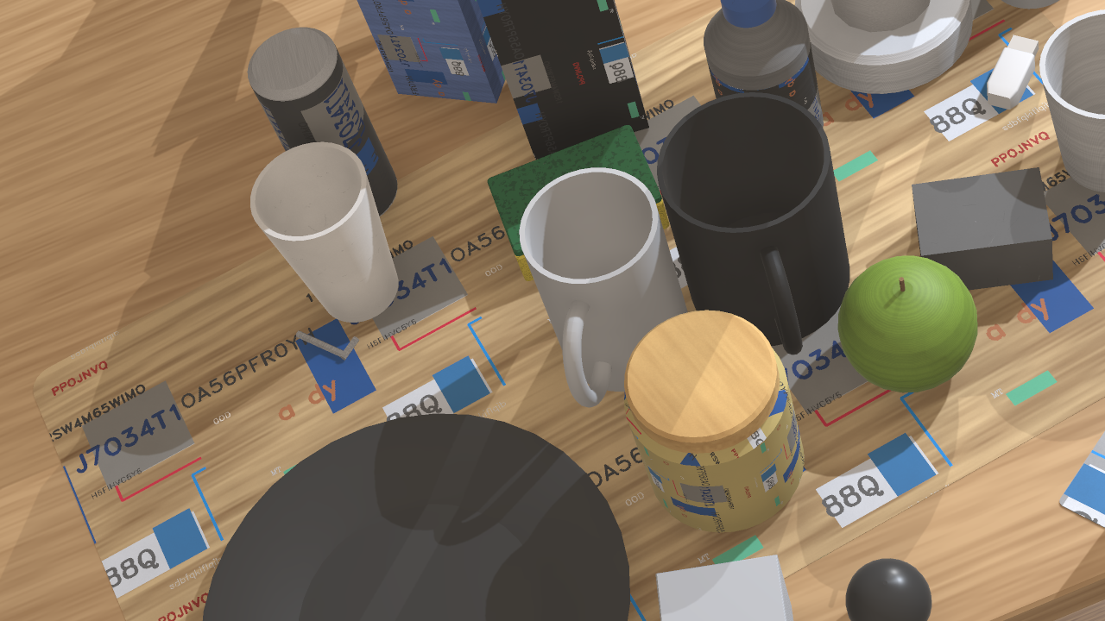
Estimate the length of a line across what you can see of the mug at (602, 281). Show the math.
Real size ≈ 7.2 cm
Endpoints: (543, 302), (672, 258)
Apparent size = √((672 − 543)² + (302 − 258)²) = 136 px
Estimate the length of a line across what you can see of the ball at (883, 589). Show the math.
Real size ≈ 4.0 cm
Endpoints: (847, 589), (929, 589)
Apparent size = 929 − 847 = 82 px
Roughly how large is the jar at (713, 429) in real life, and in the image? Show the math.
Real size ≈ 12.1 cm
Endpoints: (686, 313), (738, 531)
Apparent size = √((738 − 686)² + (531 − 313)²) = 224 px
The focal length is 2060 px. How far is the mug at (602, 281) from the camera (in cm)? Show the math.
Distance = focal length × real size ÷ apparent size = 2060 × 7.2 ÷ 136 = 109.1 cm
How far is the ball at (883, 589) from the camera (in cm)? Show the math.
Distance = focal length × real size ÷ apparent size = 2060 × 4.0 ÷ 82 = 100.5 cm
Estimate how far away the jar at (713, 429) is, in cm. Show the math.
Distance = focal length × real size ÷ apparent size = 2060 × 12.1 ÷ 224 = 111.3 cm
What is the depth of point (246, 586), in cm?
112.4
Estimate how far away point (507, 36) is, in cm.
116.5
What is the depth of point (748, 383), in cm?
102.4
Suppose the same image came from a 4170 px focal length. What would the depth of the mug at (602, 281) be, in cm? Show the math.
Distance = focal length × real size ÷ apparent size = 4170 × 7.2 ÷ 136 = 220.8 cm
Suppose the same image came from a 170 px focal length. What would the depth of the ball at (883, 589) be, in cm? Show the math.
Distance = focal length × real size ÷ apparent size = 170 × 4.0 ÷ 82 = 8.3 cm
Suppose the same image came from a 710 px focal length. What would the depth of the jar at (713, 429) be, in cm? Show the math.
Distance = focal length × real size ÷ apparent size = 710 × 12.1 ÷ 224 = 38.4 cm
